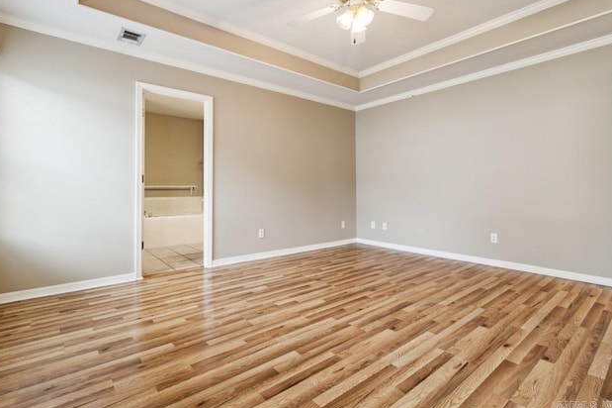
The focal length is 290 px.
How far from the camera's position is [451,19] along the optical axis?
315 centimetres

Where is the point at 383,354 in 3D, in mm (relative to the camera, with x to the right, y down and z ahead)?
(481, 937, 1827)

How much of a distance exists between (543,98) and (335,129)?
2.94 metres

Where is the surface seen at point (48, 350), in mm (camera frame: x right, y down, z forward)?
(-1672, 947, 1869)

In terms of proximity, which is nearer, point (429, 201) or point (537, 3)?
point (537, 3)

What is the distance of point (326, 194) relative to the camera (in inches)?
205

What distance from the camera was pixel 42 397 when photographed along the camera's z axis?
1.43 meters

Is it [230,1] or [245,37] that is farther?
[245,37]

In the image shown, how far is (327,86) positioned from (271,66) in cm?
109

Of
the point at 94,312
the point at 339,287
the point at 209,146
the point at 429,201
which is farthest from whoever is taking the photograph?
the point at 429,201

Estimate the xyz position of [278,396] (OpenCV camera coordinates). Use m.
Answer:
(-0.14, 0.95, 1.44)

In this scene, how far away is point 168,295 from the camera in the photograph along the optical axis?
2.86 meters

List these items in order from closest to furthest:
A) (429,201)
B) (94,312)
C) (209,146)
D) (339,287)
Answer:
(94,312) → (339,287) → (209,146) → (429,201)

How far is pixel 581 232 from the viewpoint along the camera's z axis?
3.28m

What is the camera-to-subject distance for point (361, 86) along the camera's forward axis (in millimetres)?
4725

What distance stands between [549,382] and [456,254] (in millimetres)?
2896

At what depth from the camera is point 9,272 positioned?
2665 mm

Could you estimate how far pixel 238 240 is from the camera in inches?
163

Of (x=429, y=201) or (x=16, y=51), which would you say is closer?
(x=16, y=51)

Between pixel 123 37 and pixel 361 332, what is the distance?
3.59 m

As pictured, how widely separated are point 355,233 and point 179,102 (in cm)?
412

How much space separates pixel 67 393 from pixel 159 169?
5905 mm

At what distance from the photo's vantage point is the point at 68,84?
2.91 m
